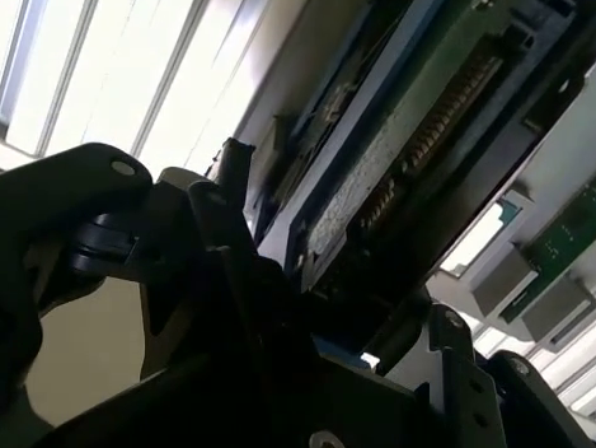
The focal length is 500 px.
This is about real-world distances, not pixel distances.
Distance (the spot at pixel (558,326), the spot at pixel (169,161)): 21.6 cm
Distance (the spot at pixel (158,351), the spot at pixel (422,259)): 5.2 cm
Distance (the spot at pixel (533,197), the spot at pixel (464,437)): 20.1 cm
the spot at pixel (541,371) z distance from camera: 31.9 cm
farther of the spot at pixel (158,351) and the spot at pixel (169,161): The spot at pixel (169,161)
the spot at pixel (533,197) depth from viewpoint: 24.8 cm
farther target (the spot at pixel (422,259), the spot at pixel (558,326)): The spot at pixel (558,326)
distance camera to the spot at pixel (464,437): 7.4 cm
